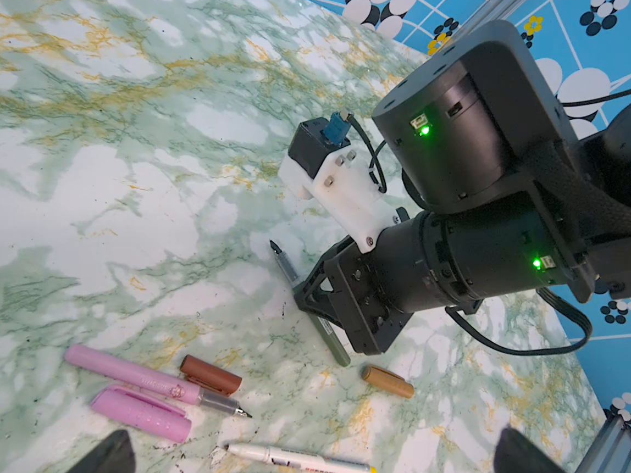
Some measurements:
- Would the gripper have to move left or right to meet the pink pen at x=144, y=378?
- left
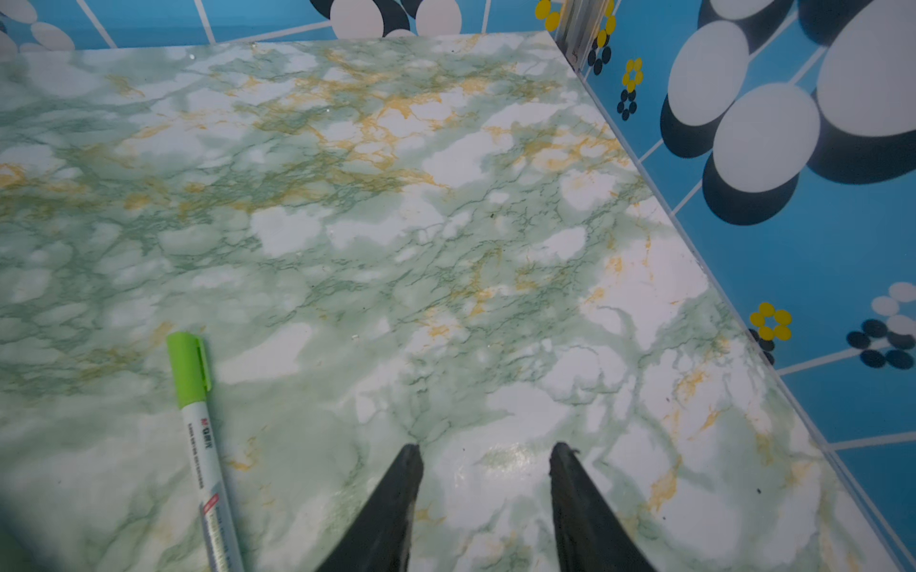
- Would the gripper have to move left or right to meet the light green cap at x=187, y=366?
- left
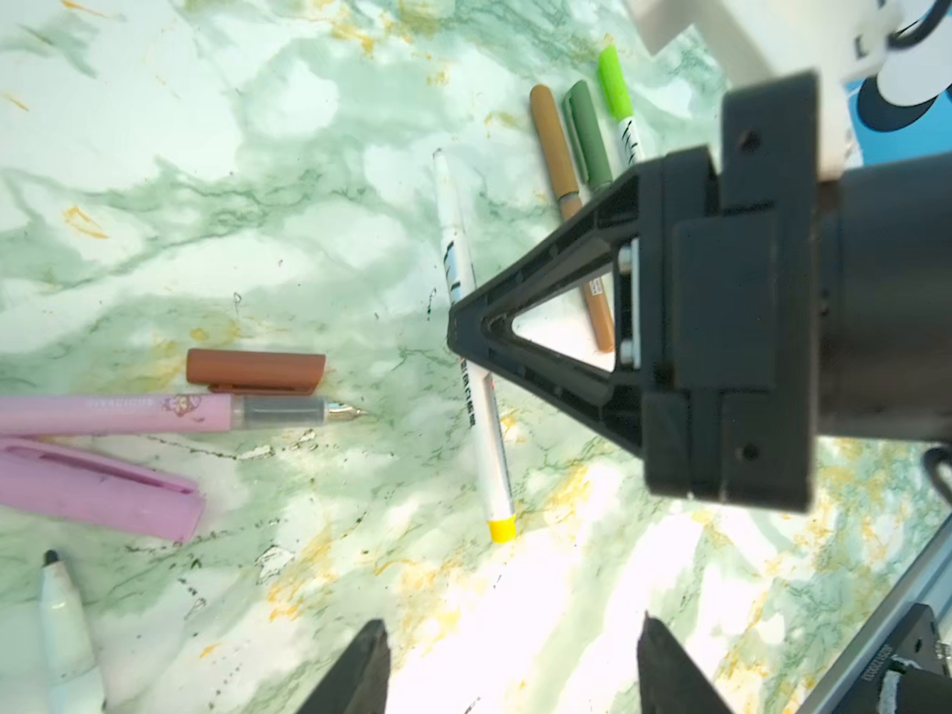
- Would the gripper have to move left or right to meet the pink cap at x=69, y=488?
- left
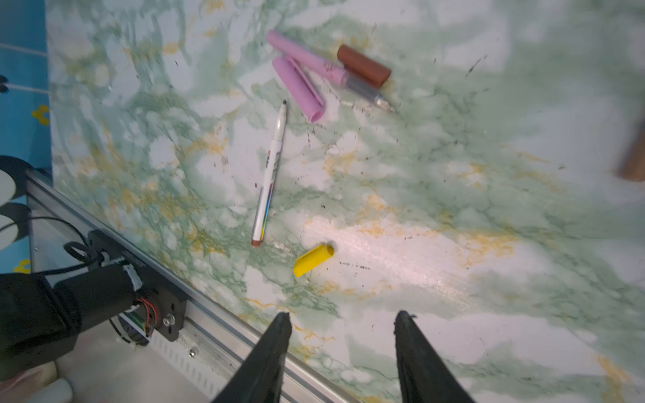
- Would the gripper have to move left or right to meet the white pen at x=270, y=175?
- left
